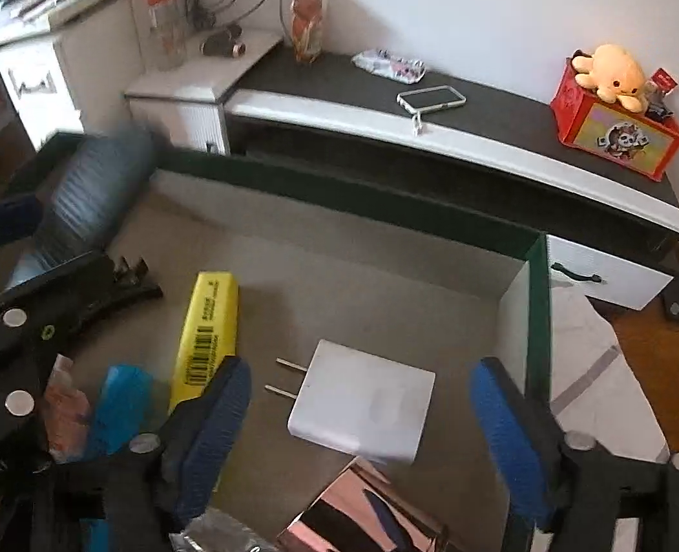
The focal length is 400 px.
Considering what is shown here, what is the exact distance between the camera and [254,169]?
17.5 cm

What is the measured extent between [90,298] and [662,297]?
1.50 m

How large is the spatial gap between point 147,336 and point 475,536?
171 mm

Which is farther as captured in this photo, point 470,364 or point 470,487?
point 470,364

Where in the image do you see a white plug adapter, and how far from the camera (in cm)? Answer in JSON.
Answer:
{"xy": [366, 408], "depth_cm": 14.2}

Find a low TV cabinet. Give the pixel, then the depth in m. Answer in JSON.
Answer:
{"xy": [430, 130], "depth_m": 0.796}

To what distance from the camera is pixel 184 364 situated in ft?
0.51

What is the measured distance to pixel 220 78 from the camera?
2.737ft

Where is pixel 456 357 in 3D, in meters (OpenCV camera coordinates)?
(0.054, 0.039, 0.179)

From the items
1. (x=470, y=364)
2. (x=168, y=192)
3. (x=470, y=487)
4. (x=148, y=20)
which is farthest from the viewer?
(x=148, y=20)

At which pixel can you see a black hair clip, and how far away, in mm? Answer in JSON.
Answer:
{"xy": [127, 286], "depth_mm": 179}

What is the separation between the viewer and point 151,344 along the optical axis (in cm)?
17.5

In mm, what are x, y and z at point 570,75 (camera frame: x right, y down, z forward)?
(566, -492, 770)

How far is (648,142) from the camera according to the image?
712 millimetres

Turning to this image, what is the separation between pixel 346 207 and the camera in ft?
0.58

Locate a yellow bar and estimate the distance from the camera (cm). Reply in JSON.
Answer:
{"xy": [208, 324], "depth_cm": 16.7}

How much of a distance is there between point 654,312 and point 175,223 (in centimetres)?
139.4

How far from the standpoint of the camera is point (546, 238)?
0.15m

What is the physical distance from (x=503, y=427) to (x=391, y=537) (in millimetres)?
50

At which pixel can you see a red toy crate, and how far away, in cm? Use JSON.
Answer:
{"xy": [611, 130], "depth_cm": 73.4}

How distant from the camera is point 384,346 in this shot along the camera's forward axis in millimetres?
182

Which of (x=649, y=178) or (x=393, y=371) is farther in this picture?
(x=649, y=178)

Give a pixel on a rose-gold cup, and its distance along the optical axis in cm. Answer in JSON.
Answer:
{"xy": [372, 551], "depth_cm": 9.6}
